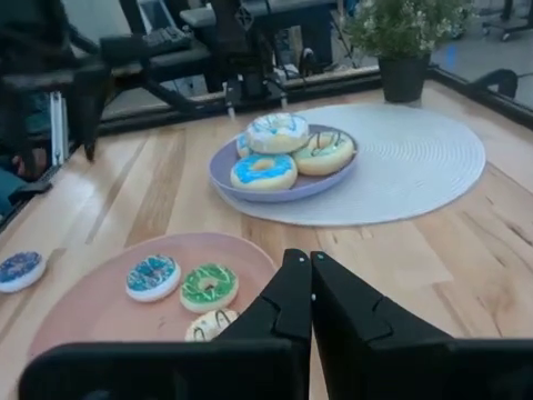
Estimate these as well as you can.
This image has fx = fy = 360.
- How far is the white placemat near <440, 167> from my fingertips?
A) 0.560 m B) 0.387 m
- B
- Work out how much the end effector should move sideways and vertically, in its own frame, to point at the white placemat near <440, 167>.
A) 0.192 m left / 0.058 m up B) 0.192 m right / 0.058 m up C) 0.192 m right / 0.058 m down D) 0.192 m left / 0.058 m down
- C
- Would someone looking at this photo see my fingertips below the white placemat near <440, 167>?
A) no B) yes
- B
